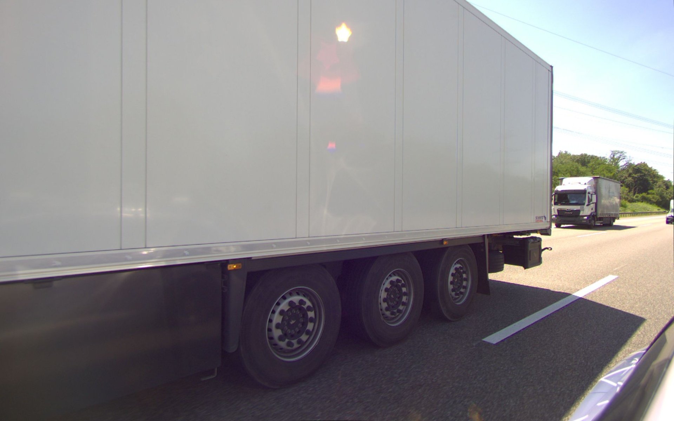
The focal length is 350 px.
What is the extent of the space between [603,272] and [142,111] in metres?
9.44

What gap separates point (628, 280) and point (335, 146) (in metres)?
7.29

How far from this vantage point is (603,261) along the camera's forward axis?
931 cm

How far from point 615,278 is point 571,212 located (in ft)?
70.0

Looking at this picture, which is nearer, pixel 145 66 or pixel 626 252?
pixel 145 66

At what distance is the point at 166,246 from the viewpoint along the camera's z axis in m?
2.07

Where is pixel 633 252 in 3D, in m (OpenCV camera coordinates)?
(9.67, 1.42, 11.20)

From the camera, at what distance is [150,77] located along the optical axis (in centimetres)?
207

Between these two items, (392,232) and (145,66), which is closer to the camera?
(145,66)

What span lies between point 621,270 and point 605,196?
73.6 ft

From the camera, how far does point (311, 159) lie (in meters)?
2.85

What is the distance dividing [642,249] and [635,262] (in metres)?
3.65

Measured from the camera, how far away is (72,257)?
1.76 metres

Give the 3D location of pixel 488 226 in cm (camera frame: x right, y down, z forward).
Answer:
(216, 27, 481)

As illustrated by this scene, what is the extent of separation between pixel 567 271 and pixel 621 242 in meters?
8.94

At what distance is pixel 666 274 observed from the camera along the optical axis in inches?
298

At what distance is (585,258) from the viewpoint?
996 centimetres

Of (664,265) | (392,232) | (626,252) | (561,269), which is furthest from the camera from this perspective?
(626,252)

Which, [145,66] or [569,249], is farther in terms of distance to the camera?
[569,249]

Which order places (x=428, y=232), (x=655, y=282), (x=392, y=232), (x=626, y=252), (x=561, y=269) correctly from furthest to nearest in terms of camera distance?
(x=626, y=252) → (x=561, y=269) → (x=655, y=282) → (x=428, y=232) → (x=392, y=232)

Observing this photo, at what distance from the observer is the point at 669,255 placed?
10.4 meters

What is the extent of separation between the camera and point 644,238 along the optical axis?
637 inches

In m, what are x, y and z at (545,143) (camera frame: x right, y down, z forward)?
(3.79, -1.08, 6.19)
